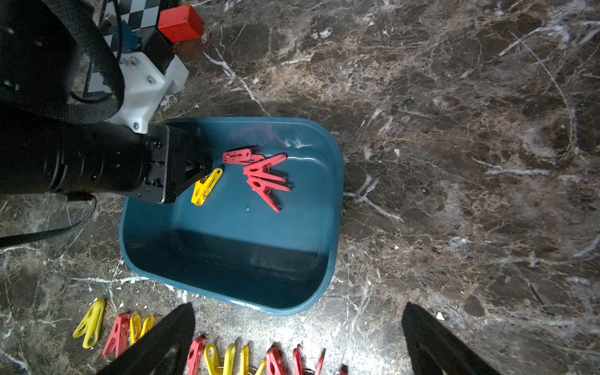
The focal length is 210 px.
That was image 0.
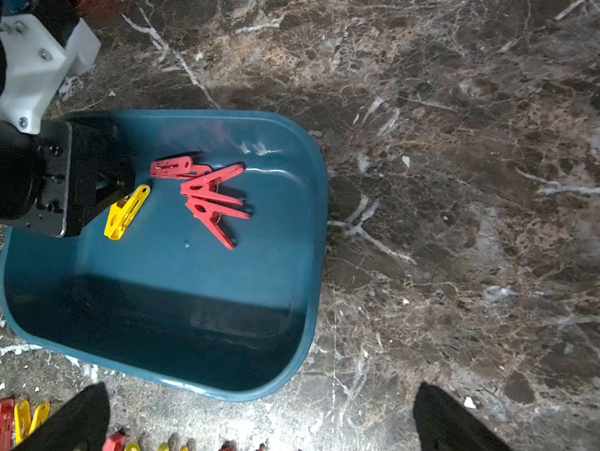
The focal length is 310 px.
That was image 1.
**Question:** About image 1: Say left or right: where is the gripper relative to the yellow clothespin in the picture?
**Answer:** right

